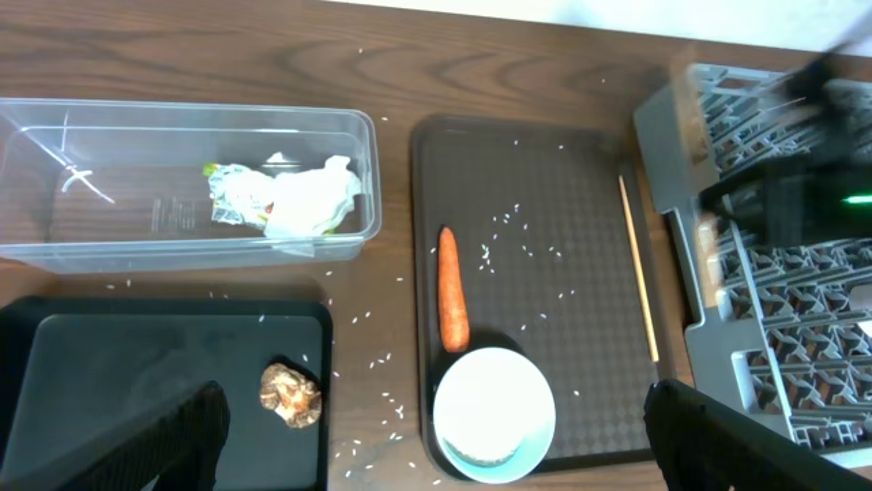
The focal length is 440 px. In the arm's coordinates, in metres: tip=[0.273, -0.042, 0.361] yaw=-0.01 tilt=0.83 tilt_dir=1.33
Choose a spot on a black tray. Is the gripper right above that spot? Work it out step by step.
Black tray: at (101, 355)
Where the gripper would land: (347, 404)
Error right in the image ≈ -0.223 m
Error up in the image ≈ 0.039 m
Image right, in the arm's axes = (cos(yaw), sin(yaw)) = (cos(-0.01), sin(-0.01)) = (1.000, -0.010)
Image up, in the arm's axes = (-sin(yaw), cos(yaw)) = (0.010, 1.000)
Move = error right × image right + error up × image up = -0.223 × (1.000, -0.010) + 0.039 × (0.010, 1.000) = (-0.223, 0.041) m
New position = tip + move = (0.273, -0.042) + (-0.223, 0.041) = (0.050, -0.001) m
Length of the move = √((-0.223)² + 0.041²) = 0.227 m
Lined up (within 0.02 m)? 0.227 ≥ 0.02, so no
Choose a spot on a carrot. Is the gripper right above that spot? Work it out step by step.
Carrot: at (453, 304)
Where the gripper would land: (347, 404)
Error right in the image ≈ 0.099 m
Error up in the image ≈ 0.099 m
Image right, in the arm's axes = (cos(yaw), sin(yaw)) = (cos(-0.01), sin(-0.01)) = (1.000, -0.010)
Image up, in the arm's axes = (-sin(yaw), cos(yaw)) = (0.010, 1.000)
Move = error right × image right + error up × image up = 0.099 × (1.000, -0.010) + 0.099 × (0.010, 1.000) = (0.100, 0.098) m
New position = tip + move = (0.273, -0.042) + (0.100, 0.098) = (0.373, 0.056) m
Length of the move = √(0.100² + 0.098²) = 0.140 m
Lined up (within 0.02 m)? 0.140 ≥ 0.02, so no
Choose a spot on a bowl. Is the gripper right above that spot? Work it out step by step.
Bowl: at (495, 415)
Where the gripper would land: (347, 404)
Error right in the image ≈ 0.146 m
Error up in the image ≈ -0.009 m
Image right, in the arm's axes = (cos(yaw), sin(yaw)) = (cos(-0.01), sin(-0.01)) = (1.000, -0.010)
Image up, in the arm's axes = (-sin(yaw), cos(yaw)) = (0.010, 1.000)
Move = error right × image right + error up × image up = 0.146 × (1.000, -0.010) + (-0.009) × (0.010, 1.000) = (0.146, -0.010) m
New position = tip + move = (0.273, -0.042) + (0.146, -0.010) = (0.419, -0.052) m
Length of the move = √(0.146² + (-0.010)²) = 0.146 m
Lined up (within 0.02 m)? 0.146 ≥ 0.02, so no
